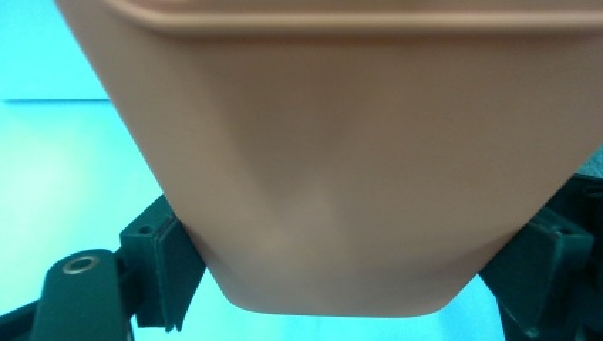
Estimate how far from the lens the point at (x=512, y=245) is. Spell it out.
seven centimetres
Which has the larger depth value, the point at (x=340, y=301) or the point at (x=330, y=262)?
the point at (x=340, y=301)
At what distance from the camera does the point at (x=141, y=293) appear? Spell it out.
seven centimetres
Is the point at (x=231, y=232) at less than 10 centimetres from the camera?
yep
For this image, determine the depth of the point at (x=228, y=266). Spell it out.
eight centimetres
